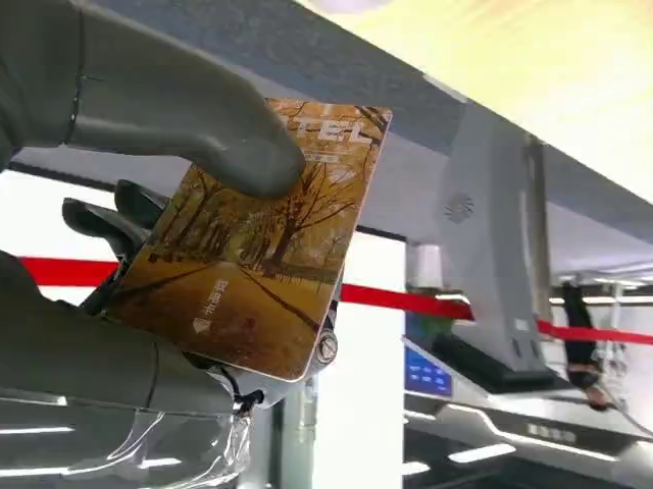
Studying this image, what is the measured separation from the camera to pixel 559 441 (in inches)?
291.39

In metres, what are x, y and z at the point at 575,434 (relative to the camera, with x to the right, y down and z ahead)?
(3.944, 3.027, 7.215)

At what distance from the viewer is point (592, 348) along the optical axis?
625.4 centimetres

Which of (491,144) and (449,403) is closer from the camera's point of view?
(491,144)

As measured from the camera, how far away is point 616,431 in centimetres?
678.8

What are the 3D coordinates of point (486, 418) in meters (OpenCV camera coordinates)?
(3.020, 3.317, 8.564)

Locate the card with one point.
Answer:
(257, 239)

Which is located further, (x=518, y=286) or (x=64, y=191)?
(x=64, y=191)

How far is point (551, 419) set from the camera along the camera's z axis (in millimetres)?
7587

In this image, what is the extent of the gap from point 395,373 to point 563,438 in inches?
202.45

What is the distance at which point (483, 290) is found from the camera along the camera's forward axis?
128.8 cm

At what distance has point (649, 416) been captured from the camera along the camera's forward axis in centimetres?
612.7

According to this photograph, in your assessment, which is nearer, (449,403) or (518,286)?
(518,286)

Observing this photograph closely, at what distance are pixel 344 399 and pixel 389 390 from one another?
1.865 feet

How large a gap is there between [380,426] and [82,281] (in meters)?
3.450

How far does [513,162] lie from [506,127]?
0.362ft

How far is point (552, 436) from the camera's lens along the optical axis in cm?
751.5

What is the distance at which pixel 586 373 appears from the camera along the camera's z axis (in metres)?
6.050
